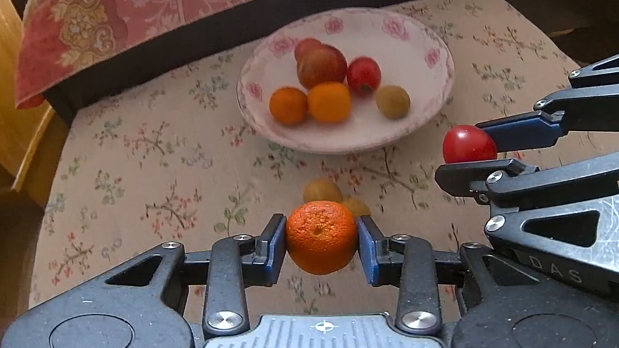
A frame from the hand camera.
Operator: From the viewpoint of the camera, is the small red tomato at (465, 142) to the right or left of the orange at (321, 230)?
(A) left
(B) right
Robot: B
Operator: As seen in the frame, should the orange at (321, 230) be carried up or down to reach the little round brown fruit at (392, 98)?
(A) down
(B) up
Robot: B
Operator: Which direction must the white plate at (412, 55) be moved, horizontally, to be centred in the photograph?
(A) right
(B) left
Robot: B
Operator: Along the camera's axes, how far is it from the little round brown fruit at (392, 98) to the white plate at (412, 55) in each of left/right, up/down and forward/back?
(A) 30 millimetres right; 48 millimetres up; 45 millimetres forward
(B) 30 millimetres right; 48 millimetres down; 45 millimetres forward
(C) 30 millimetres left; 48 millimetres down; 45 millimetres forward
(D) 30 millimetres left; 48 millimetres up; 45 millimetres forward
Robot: A
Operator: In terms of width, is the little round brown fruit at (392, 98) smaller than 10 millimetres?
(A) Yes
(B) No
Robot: B
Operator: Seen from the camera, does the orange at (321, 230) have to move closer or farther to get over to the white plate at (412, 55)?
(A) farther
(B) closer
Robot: A
